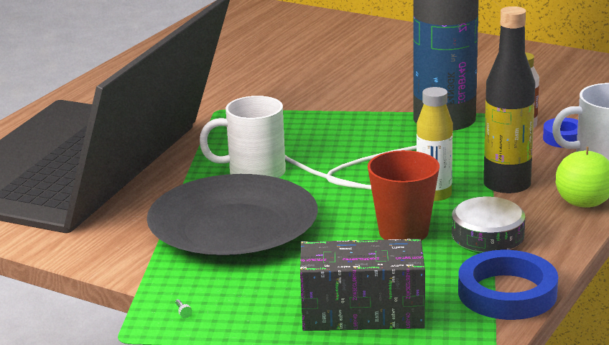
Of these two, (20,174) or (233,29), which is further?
(233,29)

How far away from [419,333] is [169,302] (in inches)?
11.04

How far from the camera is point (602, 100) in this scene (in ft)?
5.909

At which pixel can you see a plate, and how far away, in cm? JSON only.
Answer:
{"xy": [232, 214], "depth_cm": 167.1}

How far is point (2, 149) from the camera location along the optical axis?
1.847m

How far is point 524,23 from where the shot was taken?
1.628 meters

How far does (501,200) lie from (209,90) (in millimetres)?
590

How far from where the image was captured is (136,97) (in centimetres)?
164.9

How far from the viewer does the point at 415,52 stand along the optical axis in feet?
6.097

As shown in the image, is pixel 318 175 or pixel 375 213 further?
pixel 318 175

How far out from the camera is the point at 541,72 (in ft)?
6.738

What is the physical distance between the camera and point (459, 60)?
1833 millimetres

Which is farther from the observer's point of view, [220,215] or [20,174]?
[20,174]

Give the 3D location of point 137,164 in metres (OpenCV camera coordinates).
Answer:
(-0.218, -0.011, 1.770)

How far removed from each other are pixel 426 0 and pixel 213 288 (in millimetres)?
526

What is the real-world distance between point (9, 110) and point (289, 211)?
2.330 metres

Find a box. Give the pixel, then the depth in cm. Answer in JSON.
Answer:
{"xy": [363, 284], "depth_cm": 141.3}

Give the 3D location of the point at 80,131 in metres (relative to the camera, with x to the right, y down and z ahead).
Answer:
(-0.311, -0.056, 1.888)

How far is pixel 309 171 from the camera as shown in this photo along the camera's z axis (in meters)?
1.772
